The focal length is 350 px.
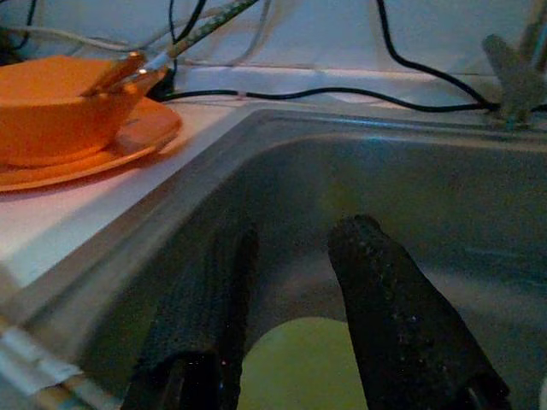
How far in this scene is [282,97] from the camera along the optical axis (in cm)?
44.2

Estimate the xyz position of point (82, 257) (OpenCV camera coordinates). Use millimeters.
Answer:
(-100, 29, 181)

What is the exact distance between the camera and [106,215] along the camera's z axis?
0.22 m

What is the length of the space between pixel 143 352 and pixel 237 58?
43.4 cm

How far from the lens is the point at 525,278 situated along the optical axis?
0.36 metres

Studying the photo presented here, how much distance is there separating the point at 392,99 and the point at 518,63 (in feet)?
0.42

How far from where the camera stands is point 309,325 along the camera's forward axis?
34.1 cm

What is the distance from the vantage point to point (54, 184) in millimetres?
256

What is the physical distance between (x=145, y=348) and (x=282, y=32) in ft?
1.36

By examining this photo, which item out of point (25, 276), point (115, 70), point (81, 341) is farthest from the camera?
point (115, 70)

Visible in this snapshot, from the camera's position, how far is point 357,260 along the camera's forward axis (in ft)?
0.27

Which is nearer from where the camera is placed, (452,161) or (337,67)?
(452,161)

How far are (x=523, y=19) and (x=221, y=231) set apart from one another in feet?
1.30

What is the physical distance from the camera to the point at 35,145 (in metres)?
0.24

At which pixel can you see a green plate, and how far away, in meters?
(298,363), 0.305 meters

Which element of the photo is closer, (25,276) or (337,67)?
(25,276)

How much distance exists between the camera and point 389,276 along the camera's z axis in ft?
0.23

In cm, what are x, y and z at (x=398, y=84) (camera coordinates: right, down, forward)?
(14.5, -13.5, 39.0)
